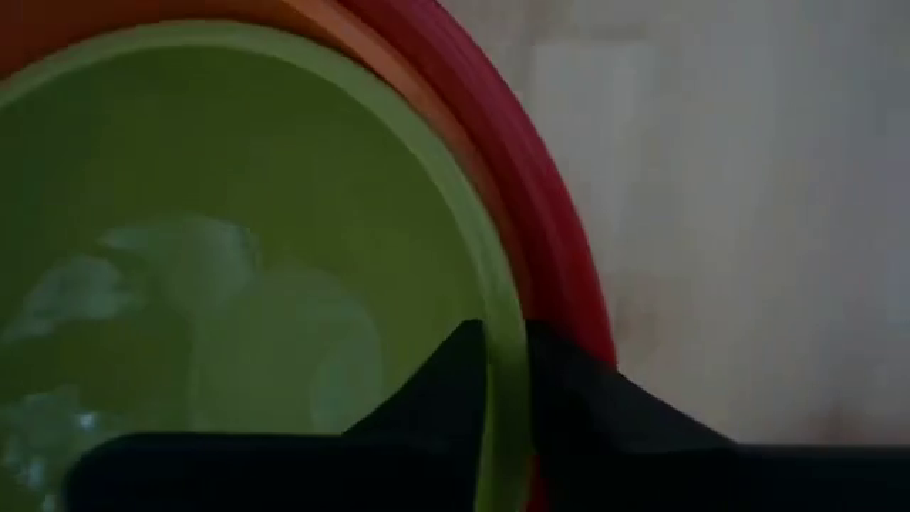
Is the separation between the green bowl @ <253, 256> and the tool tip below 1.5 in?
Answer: No.
